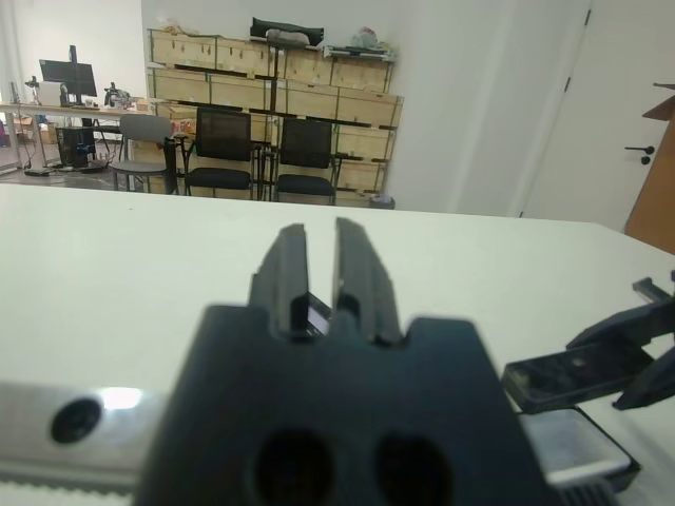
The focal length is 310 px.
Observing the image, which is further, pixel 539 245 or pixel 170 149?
pixel 170 149

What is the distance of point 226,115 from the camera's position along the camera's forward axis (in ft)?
7.299

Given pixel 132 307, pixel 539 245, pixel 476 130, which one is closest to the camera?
pixel 132 307

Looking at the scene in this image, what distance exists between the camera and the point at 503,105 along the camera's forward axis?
257.2 centimetres

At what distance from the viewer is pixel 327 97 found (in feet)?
8.349

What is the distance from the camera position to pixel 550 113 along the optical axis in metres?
2.579

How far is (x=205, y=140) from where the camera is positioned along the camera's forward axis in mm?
2260

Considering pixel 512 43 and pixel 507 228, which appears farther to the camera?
pixel 512 43

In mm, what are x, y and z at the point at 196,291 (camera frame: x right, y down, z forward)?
(-126, 38, 322)

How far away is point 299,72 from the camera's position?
100.15 inches

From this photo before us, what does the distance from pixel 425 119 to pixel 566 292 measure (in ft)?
8.469

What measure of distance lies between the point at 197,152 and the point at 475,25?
7.608 feet

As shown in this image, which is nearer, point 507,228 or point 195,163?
point 507,228

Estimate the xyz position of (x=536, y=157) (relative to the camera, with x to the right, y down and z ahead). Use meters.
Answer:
(1.919, -0.858, 2.737)

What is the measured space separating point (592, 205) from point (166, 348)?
2.890m

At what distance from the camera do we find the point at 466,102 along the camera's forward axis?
2579 millimetres

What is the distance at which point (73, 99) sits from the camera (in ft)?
9.705

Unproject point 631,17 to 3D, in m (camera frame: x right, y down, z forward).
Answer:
(2.036, -1.549, 1.884)

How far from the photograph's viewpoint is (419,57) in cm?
246.6

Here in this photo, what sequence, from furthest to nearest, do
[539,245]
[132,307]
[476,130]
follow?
[476,130] → [539,245] → [132,307]

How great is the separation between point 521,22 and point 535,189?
1312mm

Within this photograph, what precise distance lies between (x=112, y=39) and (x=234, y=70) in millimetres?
1891

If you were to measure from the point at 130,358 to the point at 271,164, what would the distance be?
93.83 inches
